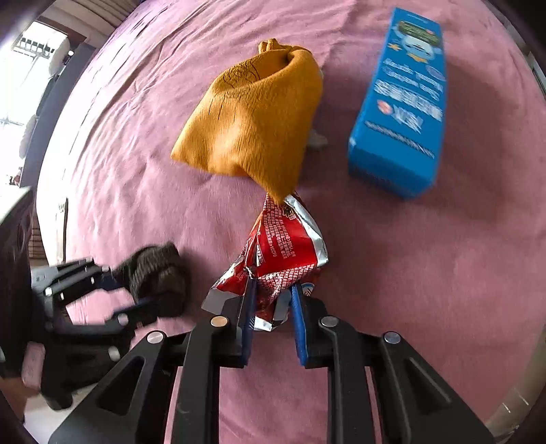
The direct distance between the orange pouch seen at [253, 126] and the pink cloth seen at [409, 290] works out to 13.8 centimetres.
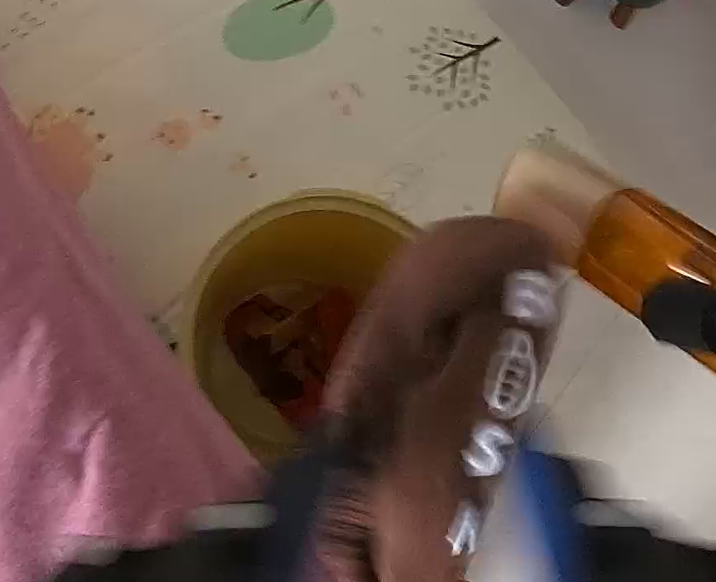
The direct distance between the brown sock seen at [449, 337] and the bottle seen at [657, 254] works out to 7.6 centimetres.
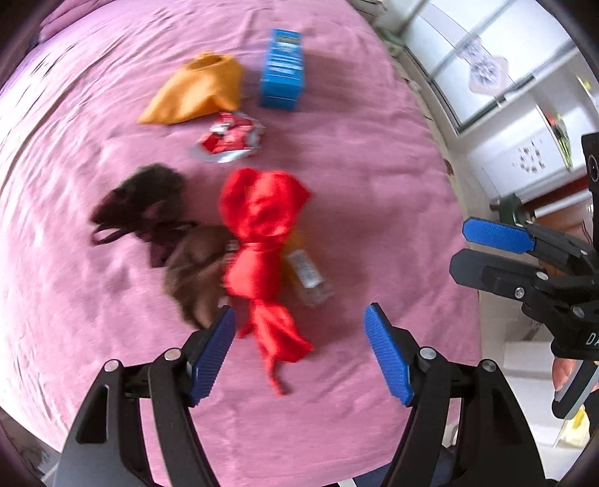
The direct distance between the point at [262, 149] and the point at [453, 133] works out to 145.1 centimetres.
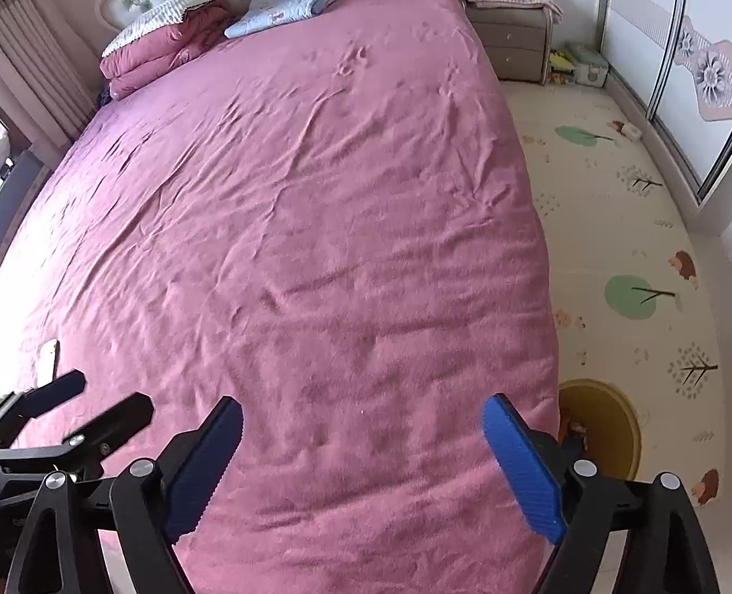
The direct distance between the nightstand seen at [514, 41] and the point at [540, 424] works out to 165.1 centimetres.
